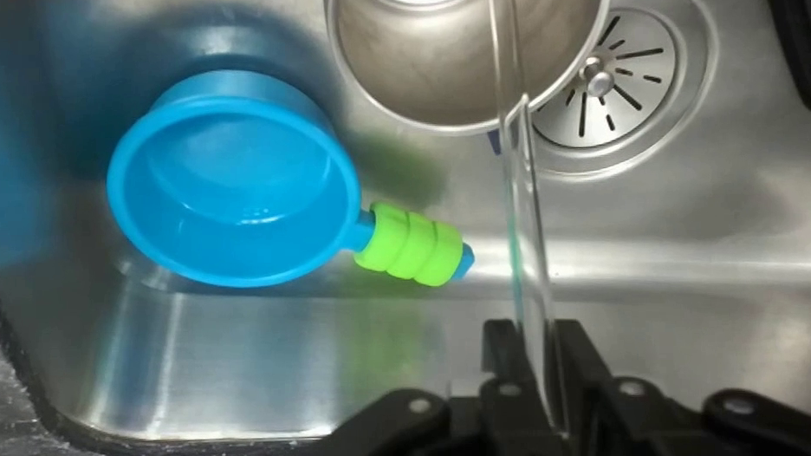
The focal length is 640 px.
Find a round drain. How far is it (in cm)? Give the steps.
Location: (602, 107)
Opposite edges: (570, 146), (662, 23)
Size in the image = √((662 − 570)² + (146 − 23)²) = 154 px
Physical size ≈ 7.8 cm
Depth = focal length × physical size ÷ size in the image = 640 × 7.8 ÷ 154 = 32.4 cm
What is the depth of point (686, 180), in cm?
39.2
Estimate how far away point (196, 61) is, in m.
0.304
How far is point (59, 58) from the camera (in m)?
0.278
